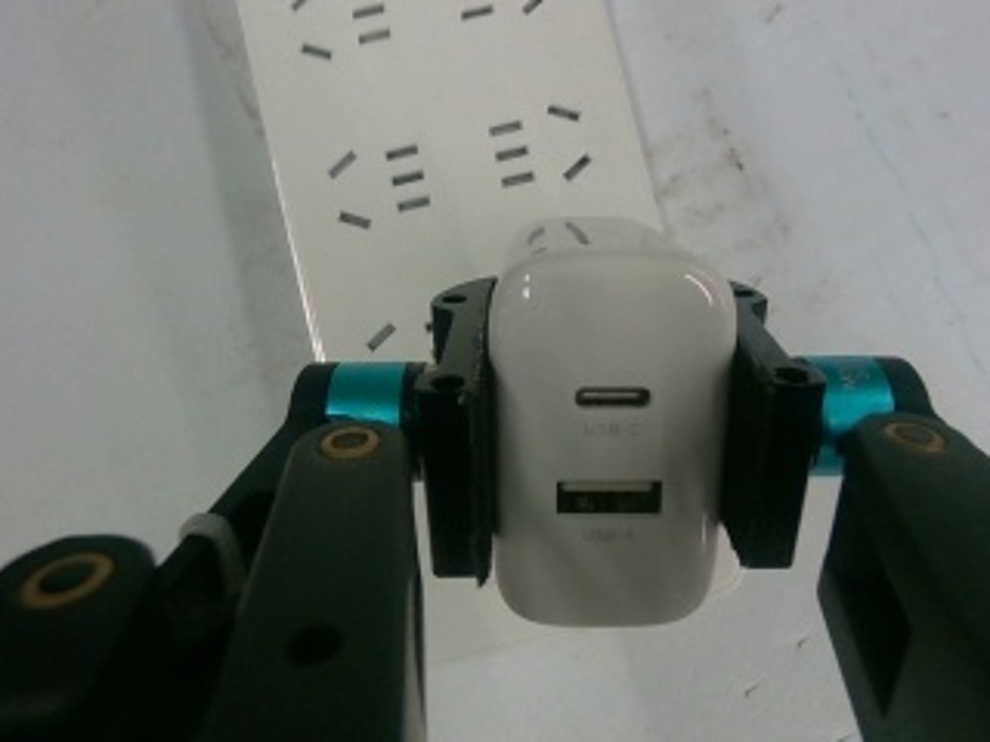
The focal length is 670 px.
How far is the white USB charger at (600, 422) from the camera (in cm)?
9.7
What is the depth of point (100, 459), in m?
0.18
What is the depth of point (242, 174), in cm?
18.5
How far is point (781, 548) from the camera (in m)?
0.09
